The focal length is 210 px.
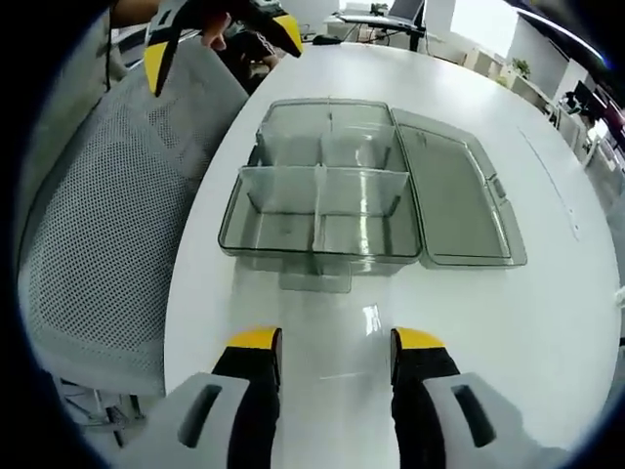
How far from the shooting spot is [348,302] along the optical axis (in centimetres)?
13.8

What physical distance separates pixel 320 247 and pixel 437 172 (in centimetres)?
12.7

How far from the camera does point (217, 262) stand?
0.496ft

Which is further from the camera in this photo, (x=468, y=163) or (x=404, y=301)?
(x=468, y=163)

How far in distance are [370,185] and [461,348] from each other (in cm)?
14.2

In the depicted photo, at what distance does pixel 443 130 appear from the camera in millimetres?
183

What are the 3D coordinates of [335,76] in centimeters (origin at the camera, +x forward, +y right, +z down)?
(29.9, 1.4, -30.1)

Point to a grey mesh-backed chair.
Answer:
(117,244)

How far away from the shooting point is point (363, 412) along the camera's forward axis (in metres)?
0.10

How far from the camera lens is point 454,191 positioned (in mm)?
159

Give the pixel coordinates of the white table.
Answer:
[546,322]

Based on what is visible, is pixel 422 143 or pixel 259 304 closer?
pixel 259 304

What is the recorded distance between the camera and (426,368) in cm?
6.3

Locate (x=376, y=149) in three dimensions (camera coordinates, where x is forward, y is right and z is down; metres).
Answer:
(0.164, 0.042, -0.077)

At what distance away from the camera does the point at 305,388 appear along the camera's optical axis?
11.2 centimetres

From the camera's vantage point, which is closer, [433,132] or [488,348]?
[488,348]

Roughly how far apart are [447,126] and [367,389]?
26.5cm

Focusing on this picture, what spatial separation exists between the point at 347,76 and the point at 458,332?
1.379 ft

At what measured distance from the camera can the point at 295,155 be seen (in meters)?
0.19
